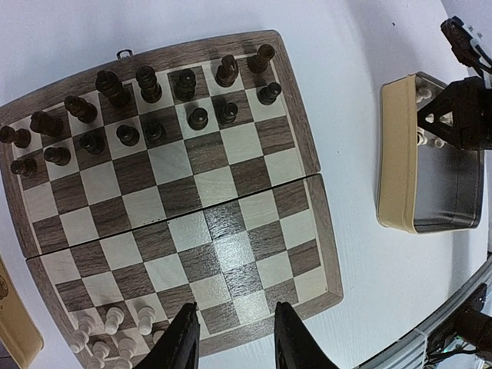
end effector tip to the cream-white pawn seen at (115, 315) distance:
156 mm
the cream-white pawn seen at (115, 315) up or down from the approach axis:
down
